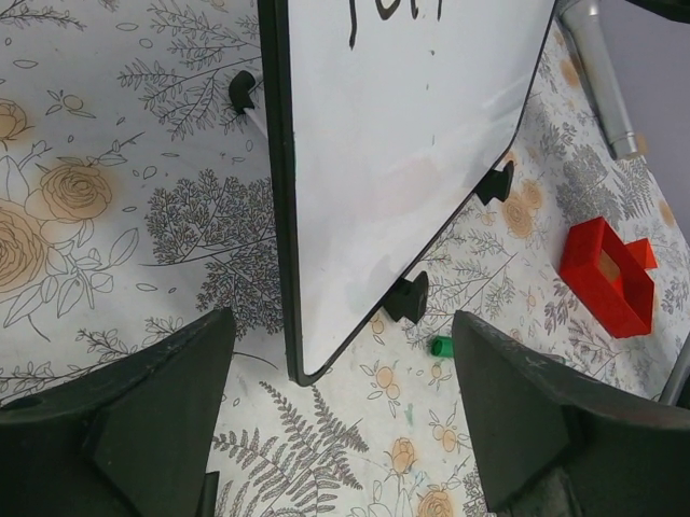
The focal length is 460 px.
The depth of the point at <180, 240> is 8.7 inches.
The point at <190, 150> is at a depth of 9.4 inches.
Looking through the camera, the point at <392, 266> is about 9.5 inches away.
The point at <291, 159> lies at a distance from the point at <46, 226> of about 4.9 inches.
